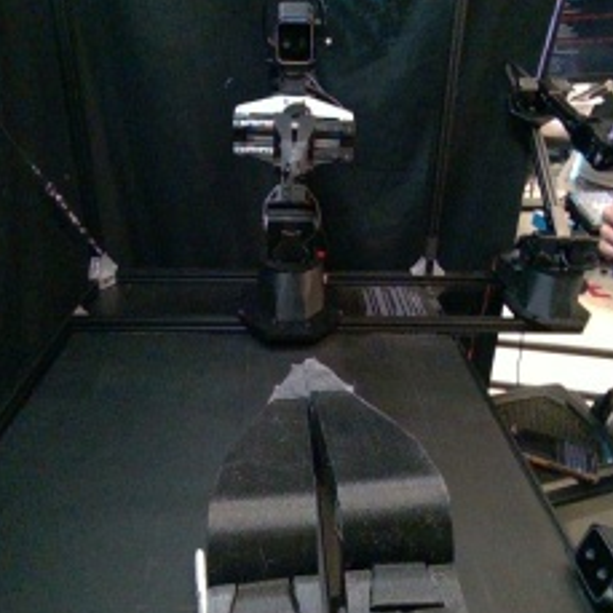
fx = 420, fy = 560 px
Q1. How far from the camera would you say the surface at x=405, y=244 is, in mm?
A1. 1025

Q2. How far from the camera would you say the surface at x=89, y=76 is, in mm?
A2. 837

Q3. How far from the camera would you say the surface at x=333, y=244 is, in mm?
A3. 1018

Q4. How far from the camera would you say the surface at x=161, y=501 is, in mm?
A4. 500

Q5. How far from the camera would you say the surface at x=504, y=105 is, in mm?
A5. 931

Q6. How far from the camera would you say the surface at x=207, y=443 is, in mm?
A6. 576

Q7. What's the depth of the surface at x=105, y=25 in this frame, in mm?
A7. 830

